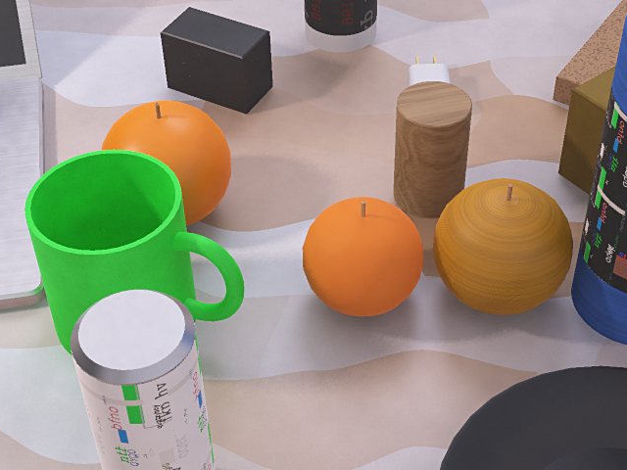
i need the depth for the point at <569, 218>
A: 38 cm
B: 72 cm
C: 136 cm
B
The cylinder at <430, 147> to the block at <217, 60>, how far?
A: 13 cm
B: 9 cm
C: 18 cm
C
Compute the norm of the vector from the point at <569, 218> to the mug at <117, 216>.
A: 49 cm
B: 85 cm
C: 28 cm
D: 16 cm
C
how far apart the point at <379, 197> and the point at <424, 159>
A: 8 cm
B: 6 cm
B
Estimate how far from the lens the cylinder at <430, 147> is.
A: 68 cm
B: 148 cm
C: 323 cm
A
